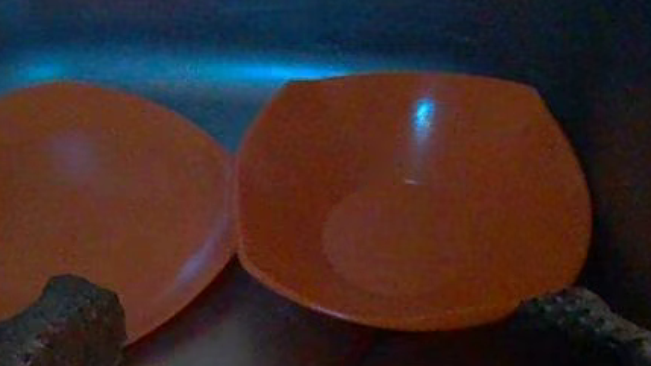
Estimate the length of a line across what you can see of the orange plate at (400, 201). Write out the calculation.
Physical size: about 17.7 cm
Endpoints: (237, 201), (589, 201)
Apparent size = 589 - 237 = 352 px
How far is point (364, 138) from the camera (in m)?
0.370
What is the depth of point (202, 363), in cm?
32.8
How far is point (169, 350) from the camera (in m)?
0.334
